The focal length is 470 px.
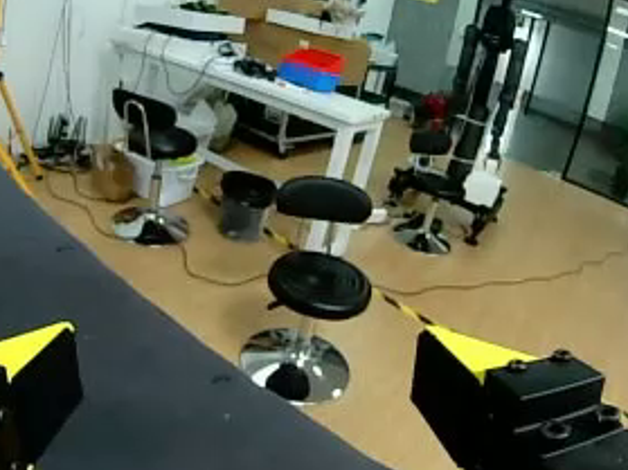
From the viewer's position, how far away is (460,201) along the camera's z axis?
8.607ft

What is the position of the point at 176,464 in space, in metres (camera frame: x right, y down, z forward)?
(-0.106, 0.193, 0.347)

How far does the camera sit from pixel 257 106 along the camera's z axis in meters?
3.158

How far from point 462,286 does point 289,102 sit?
1.250m

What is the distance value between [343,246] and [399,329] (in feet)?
1.874

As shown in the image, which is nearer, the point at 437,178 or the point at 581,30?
the point at 437,178

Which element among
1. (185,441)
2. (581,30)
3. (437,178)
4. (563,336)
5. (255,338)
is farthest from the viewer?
(581,30)

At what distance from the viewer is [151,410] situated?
0.388 meters

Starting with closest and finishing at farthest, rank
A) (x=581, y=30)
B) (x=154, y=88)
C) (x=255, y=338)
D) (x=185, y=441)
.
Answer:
(x=185, y=441) → (x=255, y=338) → (x=154, y=88) → (x=581, y=30)

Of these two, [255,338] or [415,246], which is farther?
[415,246]

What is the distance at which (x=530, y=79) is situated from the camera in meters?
4.394

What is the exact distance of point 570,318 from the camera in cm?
220.5

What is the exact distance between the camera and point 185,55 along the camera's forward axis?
199.6cm

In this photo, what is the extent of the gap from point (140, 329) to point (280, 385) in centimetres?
104.5

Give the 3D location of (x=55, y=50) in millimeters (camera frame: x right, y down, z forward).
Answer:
(-1331, -939, 2054)

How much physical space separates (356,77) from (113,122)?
5.250ft

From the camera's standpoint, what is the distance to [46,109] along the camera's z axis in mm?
2172

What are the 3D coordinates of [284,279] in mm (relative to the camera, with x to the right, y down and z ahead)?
(-82, 129, 1351)

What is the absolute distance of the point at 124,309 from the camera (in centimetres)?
49.2

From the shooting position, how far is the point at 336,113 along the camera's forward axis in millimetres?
1715

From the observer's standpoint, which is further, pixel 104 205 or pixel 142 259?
pixel 104 205

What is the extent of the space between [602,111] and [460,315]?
11.453 feet

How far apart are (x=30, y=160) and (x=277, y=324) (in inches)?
59.51
